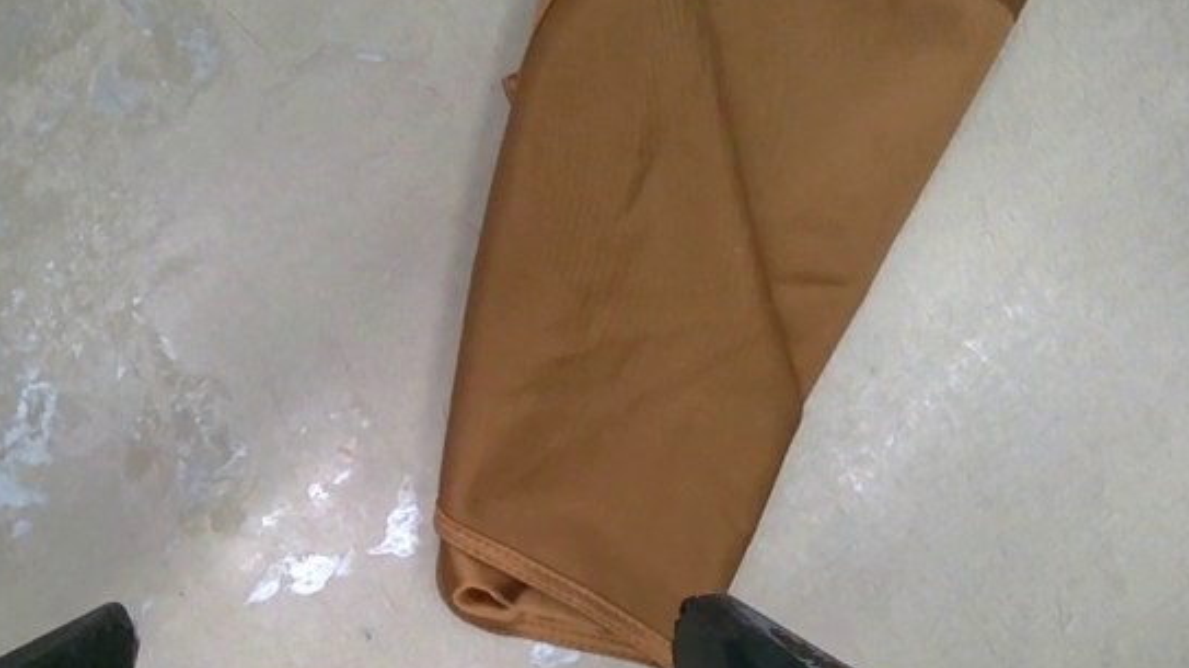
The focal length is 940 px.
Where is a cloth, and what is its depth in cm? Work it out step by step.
Pixel: (758, 58)
Edge pixels: (502, 145), (849, 318)
Size in the image = √((849 − 502)² + (318 − 145)²) = 388 px
True size ≈ 12.8 cm
Depth = focal length × true size / size in the image = 940 × 12.8 / 388 = 31.0 cm
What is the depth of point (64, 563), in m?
0.339
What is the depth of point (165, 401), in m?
0.330
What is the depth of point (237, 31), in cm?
31.1
